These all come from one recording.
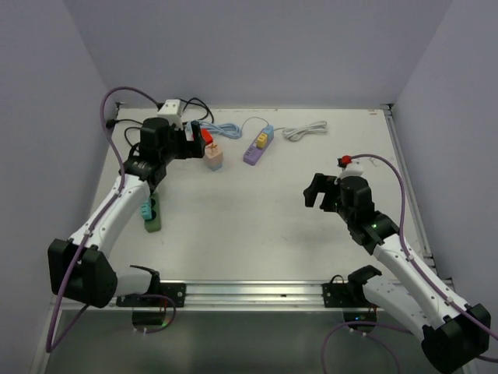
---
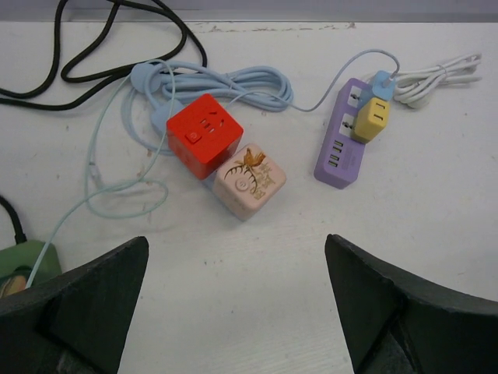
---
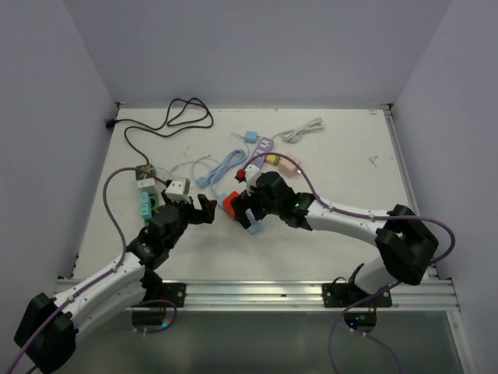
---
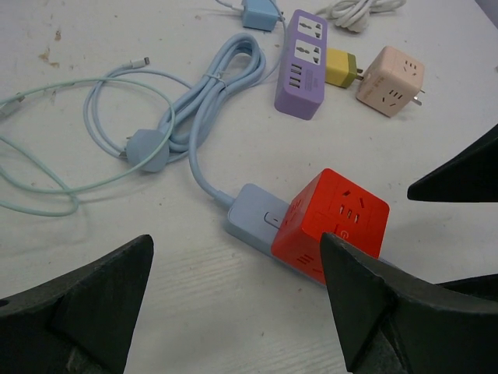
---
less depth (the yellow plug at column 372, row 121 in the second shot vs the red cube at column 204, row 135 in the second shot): the red cube
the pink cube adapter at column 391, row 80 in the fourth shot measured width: 6.8 centimetres
